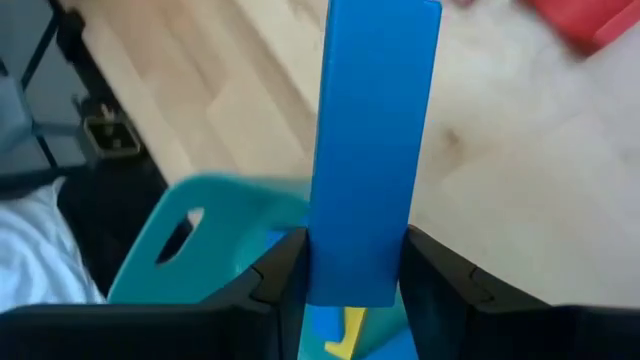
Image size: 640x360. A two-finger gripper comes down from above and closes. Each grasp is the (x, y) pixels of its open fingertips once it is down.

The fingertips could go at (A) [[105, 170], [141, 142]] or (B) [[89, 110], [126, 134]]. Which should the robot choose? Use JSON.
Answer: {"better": "A", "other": "slips"}

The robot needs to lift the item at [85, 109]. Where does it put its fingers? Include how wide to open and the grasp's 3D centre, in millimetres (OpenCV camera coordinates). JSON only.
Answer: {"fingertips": [[114, 105], [118, 182]], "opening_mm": 83, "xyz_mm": [-221, -39, 346]}

